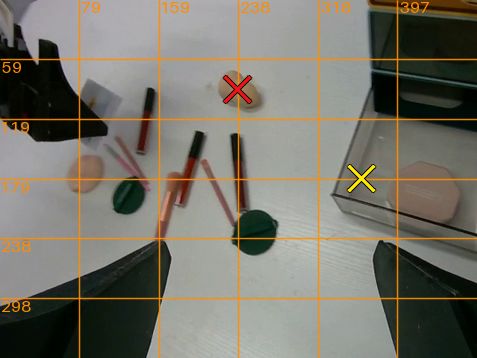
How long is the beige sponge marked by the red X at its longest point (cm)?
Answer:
Roughly 5.6 cm.
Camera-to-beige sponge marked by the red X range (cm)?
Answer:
Roughly 43.8 cm.
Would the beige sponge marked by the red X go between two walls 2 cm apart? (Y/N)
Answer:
N.
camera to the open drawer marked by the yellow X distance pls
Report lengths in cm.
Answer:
Roughly 39.1 cm.
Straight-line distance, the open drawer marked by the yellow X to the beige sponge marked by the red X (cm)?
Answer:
Roughly 18.9 cm.
